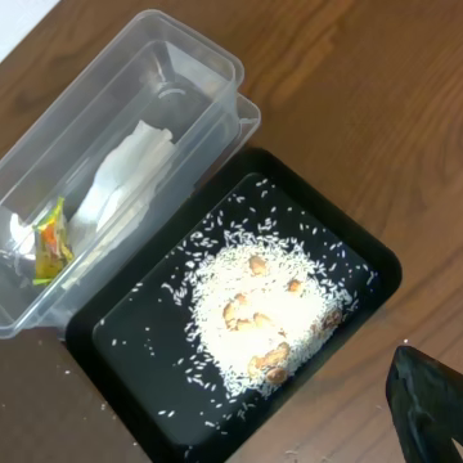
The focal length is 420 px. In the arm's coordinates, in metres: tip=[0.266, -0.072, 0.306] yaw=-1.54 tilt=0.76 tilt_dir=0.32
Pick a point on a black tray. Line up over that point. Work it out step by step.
Black tray: at (133, 314)
Where the gripper would land: (267, 363)
Offset right in the picture ≈ -0.133 m
Offset up in the picture ≈ 0.047 m
Picture right, in the arm's axes = (cos(yaw), sin(yaw)) = (cos(-1.54), sin(-1.54)) = (0.031, -1.000)
Picture up, in the arm's axes = (-sin(yaw), cos(yaw)) = (1.000, 0.031)
Move = offset right * picture right + offset up * picture up = -0.133 * (0.031, -1.000) + 0.047 * (1.000, 0.031) = (0.043, 0.134) m
Goal = tip + move = (0.266, -0.072) + (0.043, 0.134) = (0.309, 0.062) m
Length of the move = sqrt(0.043^2 + 0.134^2) = 0.141 m
Lined up before the move (within 0.02 m)? 0.141 >= 0.02, so no
